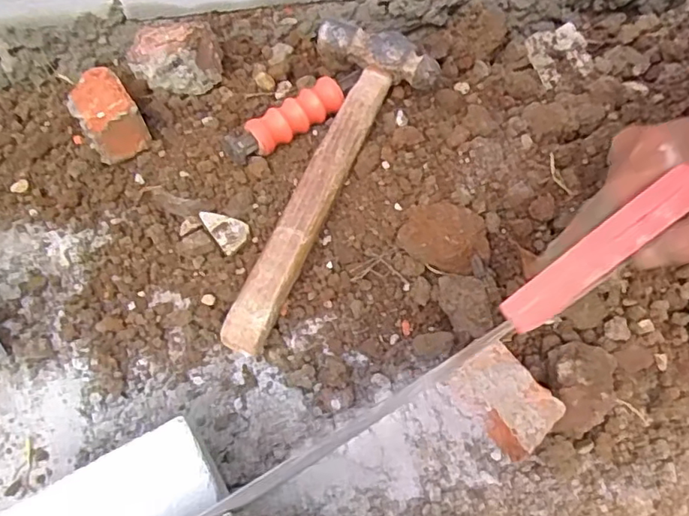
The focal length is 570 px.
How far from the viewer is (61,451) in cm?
39.7

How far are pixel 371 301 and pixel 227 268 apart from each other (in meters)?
0.116

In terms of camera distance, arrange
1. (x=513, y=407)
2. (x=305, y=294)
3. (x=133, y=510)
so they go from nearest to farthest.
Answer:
(x=133, y=510) < (x=513, y=407) < (x=305, y=294)

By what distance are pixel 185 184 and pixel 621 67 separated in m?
0.420

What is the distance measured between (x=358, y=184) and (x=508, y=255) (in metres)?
0.134

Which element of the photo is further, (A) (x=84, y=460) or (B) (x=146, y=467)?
(A) (x=84, y=460)

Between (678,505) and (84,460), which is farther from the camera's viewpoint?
(678,505)

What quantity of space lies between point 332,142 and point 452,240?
123mm

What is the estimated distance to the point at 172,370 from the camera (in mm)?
430

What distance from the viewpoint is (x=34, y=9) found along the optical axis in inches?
20.10

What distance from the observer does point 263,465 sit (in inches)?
15.79

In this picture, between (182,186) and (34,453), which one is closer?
(34,453)

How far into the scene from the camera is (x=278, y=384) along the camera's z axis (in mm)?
426

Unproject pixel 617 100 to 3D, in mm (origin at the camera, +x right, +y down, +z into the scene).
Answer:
(242, -140, 505)

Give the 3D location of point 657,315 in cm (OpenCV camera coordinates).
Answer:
(26.2, 4.8, 47.6)

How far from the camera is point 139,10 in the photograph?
0.529m

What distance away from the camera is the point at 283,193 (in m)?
0.457

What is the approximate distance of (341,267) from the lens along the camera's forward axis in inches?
17.56

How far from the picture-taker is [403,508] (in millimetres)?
389

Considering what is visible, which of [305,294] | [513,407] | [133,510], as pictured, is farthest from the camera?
[305,294]

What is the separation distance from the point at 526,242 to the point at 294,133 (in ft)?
0.686

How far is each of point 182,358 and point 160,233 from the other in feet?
0.345

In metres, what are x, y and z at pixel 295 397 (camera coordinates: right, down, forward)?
(-0.036, 0.103, 0.419)
